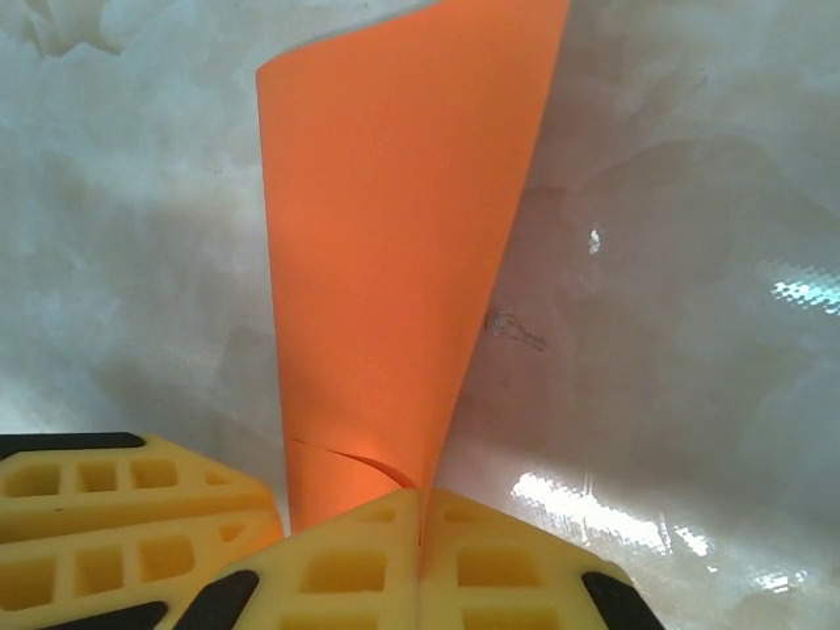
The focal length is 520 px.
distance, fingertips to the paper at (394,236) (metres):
0.063
